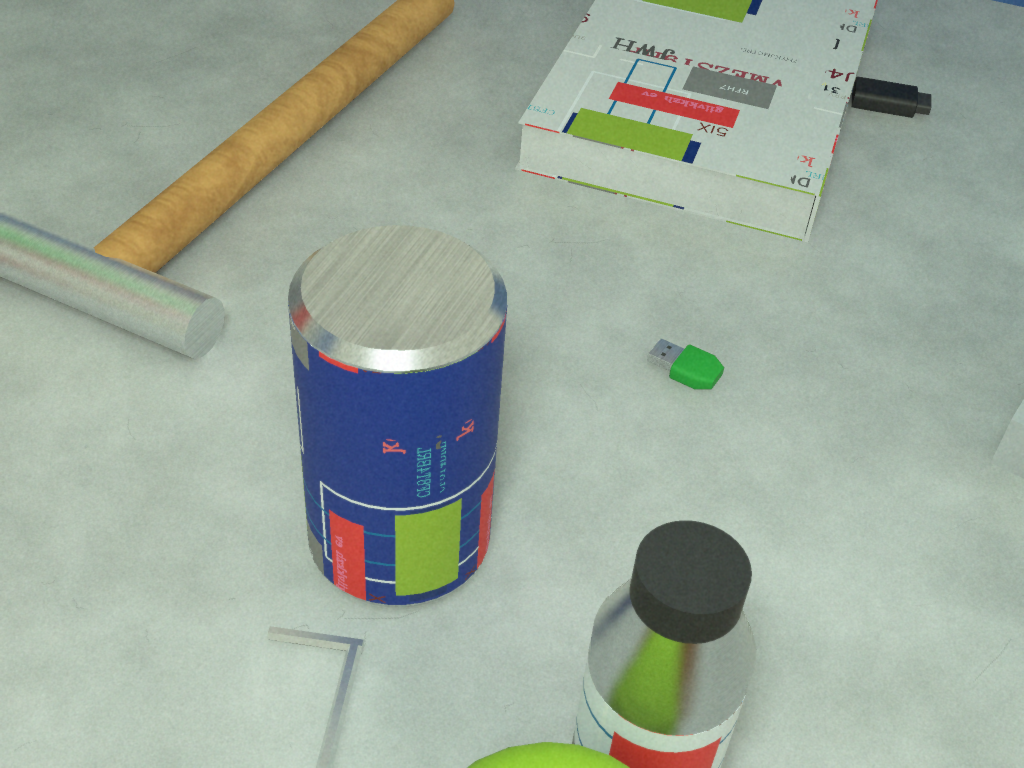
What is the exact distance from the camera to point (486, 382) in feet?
1.276

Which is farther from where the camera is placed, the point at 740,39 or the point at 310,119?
the point at 740,39

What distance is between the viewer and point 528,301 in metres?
0.569

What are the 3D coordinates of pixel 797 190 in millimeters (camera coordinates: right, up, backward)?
(132, 90, -595)

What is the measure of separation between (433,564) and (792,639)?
0.424 feet

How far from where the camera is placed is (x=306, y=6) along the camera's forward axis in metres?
0.743

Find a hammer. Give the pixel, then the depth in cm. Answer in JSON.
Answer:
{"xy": [202, 198], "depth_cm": 57.3}

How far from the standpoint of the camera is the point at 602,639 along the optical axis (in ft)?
1.141

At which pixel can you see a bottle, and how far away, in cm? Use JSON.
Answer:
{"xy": [671, 653], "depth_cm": 33.2}

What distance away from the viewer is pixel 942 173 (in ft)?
2.164

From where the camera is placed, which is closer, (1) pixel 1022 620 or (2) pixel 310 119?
(1) pixel 1022 620

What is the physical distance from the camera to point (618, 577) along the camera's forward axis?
464mm

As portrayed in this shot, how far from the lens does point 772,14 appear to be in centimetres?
71.1

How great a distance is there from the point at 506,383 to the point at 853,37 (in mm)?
314

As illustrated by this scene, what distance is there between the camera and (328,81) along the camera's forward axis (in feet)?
2.111

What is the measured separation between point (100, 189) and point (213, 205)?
0.226ft

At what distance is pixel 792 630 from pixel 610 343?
156mm

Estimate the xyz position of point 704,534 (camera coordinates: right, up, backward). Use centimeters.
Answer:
(5.1, -4.0, -33.8)

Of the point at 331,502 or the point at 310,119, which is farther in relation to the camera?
the point at 310,119
